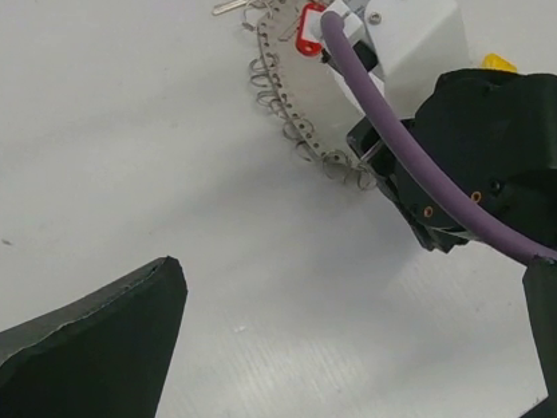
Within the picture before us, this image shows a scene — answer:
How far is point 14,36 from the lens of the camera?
455 millimetres

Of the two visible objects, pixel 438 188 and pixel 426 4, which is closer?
pixel 438 188

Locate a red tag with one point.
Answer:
[308,26]

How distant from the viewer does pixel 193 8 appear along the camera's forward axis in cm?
47.8

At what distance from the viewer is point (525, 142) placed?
0.19 m

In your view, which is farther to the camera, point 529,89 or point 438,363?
point 438,363

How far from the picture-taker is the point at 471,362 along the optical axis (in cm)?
40.5

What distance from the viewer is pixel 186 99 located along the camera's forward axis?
1.479ft

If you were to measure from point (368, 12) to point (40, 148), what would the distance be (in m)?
0.27

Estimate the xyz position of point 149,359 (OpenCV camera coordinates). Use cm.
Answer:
(-2.7, 3.2, 13.0)

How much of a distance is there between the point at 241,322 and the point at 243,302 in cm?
1.4

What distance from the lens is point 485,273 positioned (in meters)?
0.43

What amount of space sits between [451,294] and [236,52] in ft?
0.83

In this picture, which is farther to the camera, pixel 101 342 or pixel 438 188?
pixel 438 188

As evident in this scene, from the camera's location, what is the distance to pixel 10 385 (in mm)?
81

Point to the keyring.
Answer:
(291, 93)

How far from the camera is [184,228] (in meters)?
0.42

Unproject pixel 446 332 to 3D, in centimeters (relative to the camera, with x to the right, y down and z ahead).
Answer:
(12.2, 9.0, 41.0)

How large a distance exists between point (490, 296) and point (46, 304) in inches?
12.09
